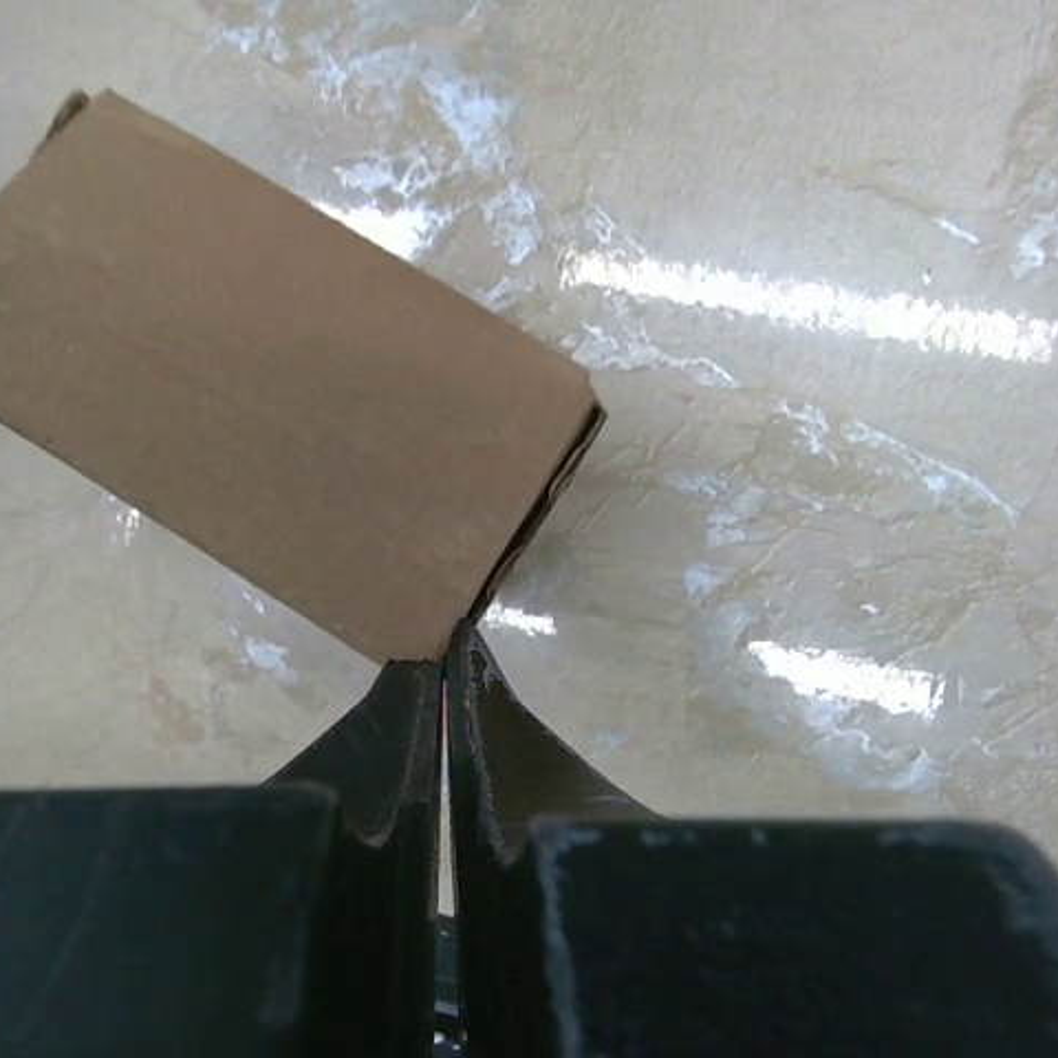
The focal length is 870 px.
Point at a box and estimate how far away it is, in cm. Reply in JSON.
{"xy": [225, 375], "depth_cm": 14.5}
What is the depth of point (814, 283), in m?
0.229
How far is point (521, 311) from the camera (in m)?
0.243
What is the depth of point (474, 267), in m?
0.244
